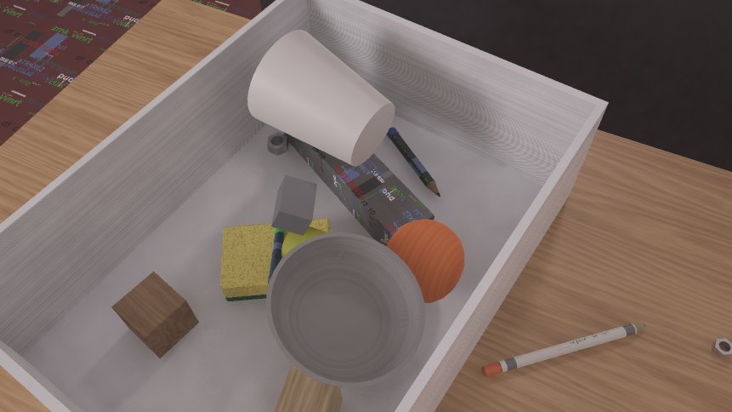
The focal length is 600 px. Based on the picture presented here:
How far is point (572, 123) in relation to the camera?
49.3 cm

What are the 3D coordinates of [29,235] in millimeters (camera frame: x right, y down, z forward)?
(-242, 21, 430)

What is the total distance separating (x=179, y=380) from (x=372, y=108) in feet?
0.84

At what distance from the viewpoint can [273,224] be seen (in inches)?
17.78

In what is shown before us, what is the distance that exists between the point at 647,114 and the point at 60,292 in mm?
720

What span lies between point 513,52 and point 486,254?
0.40 m

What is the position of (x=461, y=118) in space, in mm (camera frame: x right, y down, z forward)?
(90, -82, 568)

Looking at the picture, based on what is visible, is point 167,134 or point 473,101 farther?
point 473,101

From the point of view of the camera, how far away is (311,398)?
0.41 m

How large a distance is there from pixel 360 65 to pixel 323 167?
12.0 cm

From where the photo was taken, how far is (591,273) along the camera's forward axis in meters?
0.52

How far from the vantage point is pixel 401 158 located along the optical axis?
1.934ft

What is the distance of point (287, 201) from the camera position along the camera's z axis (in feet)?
1.46

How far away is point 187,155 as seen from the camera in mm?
537

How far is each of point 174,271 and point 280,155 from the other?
0.15 m

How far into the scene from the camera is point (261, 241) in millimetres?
506

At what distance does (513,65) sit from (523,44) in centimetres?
34.0

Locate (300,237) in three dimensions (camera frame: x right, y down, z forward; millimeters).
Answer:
(-50, 24, 461)

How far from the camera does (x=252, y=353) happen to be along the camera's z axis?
18.77 inches

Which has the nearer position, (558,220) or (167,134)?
(167,134)
